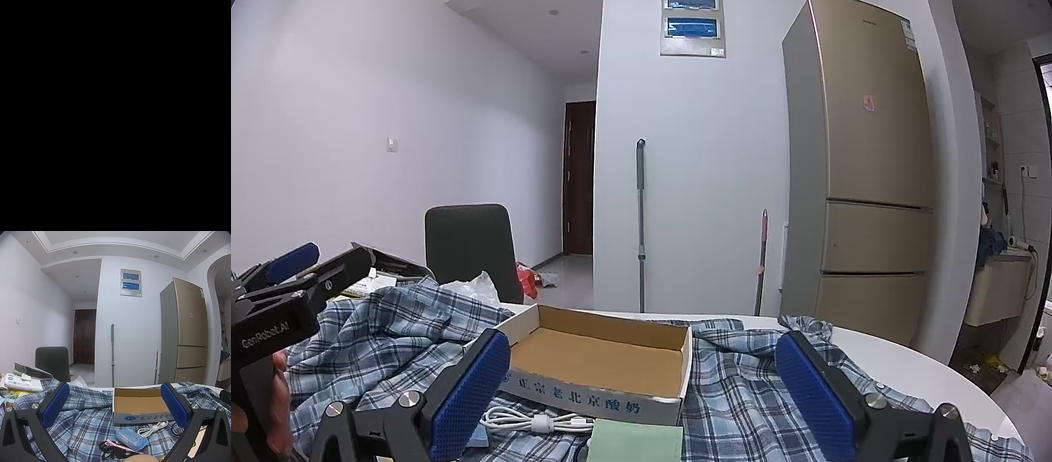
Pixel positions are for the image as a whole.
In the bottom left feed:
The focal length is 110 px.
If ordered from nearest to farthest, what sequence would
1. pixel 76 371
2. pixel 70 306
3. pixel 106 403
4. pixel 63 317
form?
pixel 106 403, pixel 63 317, pixel 76 371, pixel 70 306

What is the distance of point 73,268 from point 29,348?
5.804ft

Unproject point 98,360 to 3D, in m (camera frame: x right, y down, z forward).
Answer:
(-0.227, 0.193, 1.477)

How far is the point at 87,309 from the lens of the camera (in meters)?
4.01

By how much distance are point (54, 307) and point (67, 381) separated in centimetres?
218.2

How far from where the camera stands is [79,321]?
4.03m

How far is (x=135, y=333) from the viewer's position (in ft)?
4.89

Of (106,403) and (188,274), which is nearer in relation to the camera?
(106,403)

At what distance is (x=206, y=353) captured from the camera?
1036 millimetres

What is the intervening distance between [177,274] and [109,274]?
127.4 centimetres

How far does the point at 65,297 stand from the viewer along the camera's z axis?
295.4cm

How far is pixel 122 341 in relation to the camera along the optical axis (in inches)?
58.48

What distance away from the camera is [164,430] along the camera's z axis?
0.21 metres

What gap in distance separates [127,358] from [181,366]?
72.3 cm

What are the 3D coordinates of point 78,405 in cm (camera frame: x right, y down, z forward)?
(-11.3, 18.2, 28.7)

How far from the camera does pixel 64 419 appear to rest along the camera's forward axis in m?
0.21

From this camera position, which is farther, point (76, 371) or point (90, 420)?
point (76, 371)

